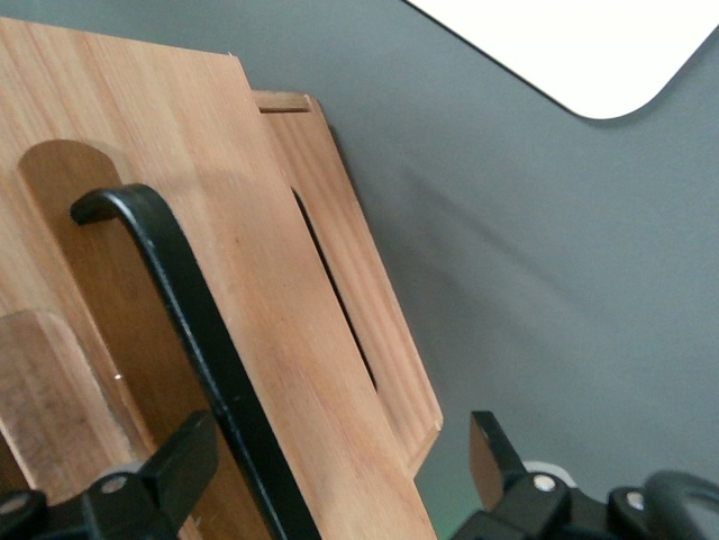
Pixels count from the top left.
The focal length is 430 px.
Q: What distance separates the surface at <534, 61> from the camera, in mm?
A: From the lens, the surface at <534, 61> is about 297 mm away.
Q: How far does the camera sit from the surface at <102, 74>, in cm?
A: The distance between the lens and the surface at <102, 74> is 15.8 cm.
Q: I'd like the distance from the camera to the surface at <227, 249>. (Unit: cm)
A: The camera is separated from the surface at <227, 249> by 19.2 cm.
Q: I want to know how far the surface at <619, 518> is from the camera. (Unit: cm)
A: Along the camera's viewing axis, the surface at <619, 518> is 8.8 cm out.
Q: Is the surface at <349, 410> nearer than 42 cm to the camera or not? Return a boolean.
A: True
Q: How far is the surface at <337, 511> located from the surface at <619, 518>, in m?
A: In the real scene, the surface at <337, 511> and the surface at <619, 518> are separated by 0.147 m, point to point.
